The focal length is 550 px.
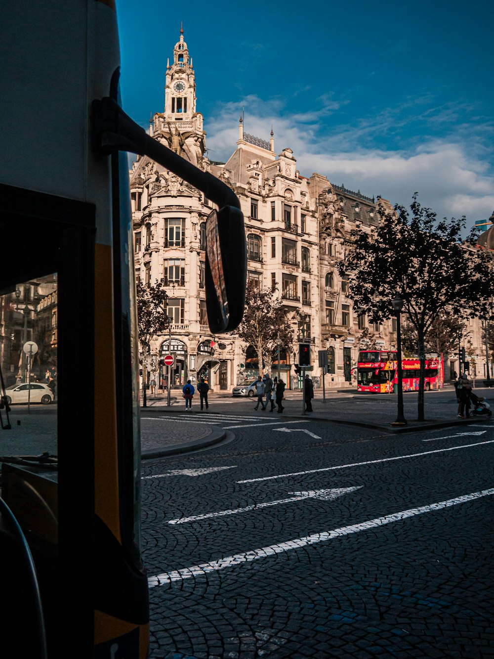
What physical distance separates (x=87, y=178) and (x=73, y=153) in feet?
0.27

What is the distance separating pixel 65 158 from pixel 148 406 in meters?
28.8

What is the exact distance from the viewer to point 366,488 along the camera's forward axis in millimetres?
7406

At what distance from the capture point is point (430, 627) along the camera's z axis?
127 inches

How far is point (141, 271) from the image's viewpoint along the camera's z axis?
51094 mm

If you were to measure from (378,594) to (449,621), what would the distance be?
52cm

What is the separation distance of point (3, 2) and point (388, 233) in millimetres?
18393

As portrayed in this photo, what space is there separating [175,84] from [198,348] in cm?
2612

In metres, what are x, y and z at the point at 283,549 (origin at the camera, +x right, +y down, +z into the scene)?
(0.32, 1.88, 4.74)

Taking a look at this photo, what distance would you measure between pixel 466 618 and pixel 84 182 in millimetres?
3306

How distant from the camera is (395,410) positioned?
25359 millimetres

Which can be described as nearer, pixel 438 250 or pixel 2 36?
pixel 2 36

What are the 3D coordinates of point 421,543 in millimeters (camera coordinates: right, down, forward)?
(1551, 1895, 4918)

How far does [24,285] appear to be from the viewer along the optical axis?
1.89 metres

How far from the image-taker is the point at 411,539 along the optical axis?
198 inches

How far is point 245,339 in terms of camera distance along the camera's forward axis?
46.5 m

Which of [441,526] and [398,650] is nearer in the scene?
[398,650]

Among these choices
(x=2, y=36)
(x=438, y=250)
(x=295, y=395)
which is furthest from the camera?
(x=295, y=395)

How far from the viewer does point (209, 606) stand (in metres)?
3.51

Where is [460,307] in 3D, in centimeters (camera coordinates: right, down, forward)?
(777, -81, 2017)

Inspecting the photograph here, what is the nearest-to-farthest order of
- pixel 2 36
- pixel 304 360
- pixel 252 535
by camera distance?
pixel 2 36 → pixel 252 535 → pixel 304 360

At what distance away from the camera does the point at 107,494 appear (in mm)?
1707

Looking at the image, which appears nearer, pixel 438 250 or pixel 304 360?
pixel 438 250
